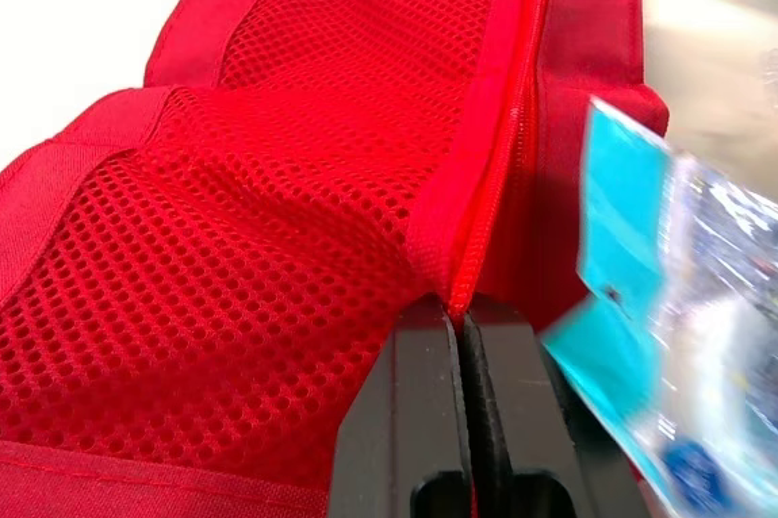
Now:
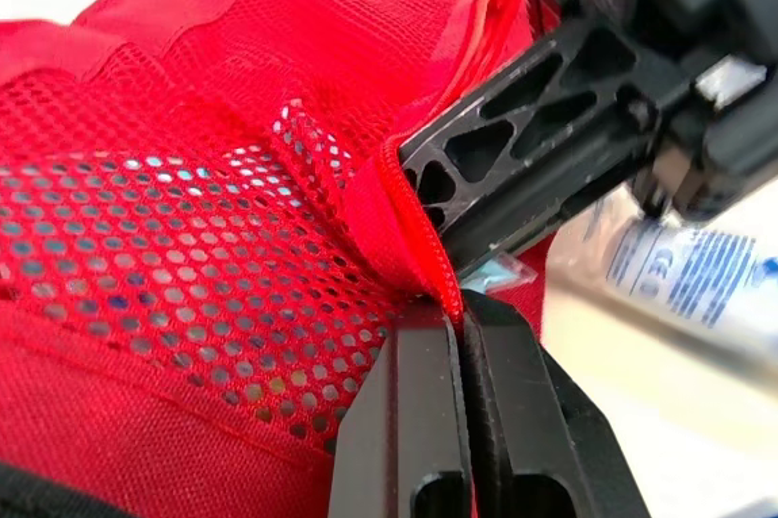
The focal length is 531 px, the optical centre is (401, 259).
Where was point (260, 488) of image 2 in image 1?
on the gripper
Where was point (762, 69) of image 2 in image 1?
out of view
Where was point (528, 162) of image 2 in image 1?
moved
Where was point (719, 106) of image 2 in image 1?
out of view
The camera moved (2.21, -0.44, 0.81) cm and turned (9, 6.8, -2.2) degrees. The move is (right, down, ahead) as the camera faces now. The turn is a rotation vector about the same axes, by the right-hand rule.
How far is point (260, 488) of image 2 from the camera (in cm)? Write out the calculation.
Same point in image 1: it moves with the camera, so can't triangulate
Depth ~ 7.6 cm
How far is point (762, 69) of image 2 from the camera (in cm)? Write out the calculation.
Same point in image 1: out of view, so can't triangulate
Depth ~ 8.1 cm
